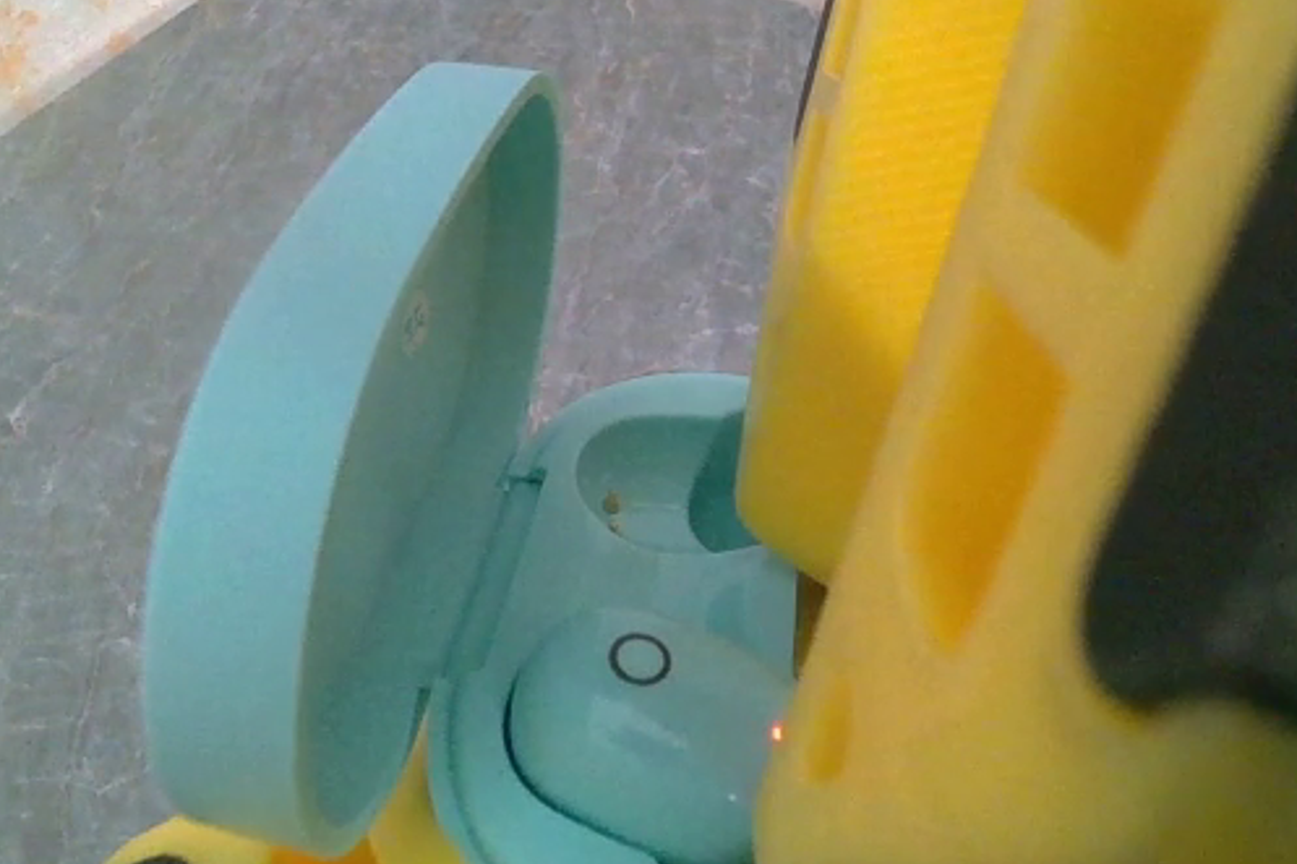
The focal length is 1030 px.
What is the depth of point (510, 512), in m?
0.087
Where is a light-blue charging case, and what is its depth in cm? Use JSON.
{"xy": [366, 559], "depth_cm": 7.7}
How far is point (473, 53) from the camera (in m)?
0.619
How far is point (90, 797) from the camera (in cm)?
34.6
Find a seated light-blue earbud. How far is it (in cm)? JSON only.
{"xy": [645, 724], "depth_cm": 6.7}
